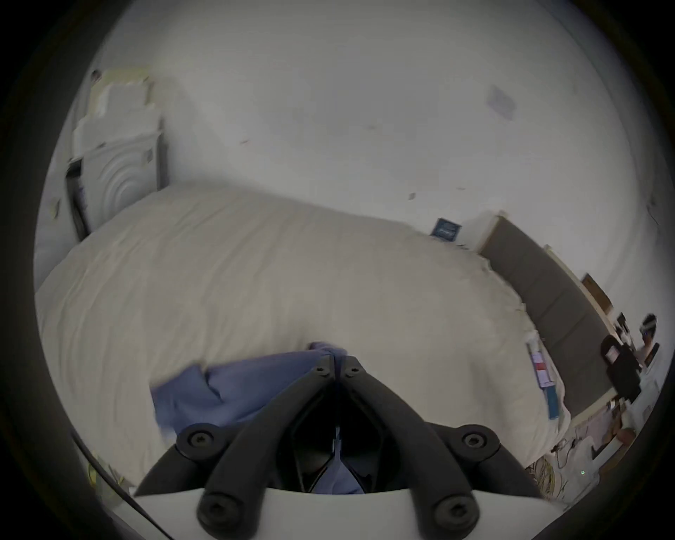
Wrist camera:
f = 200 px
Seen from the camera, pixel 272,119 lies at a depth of 78.8 cm.
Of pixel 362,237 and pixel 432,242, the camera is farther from pixel 432,242.
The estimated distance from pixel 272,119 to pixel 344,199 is 58.9 cm.
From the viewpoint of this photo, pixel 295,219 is 79.4 cm away.
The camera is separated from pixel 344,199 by 104.5 cm.
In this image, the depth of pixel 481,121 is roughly 68.9 cm.
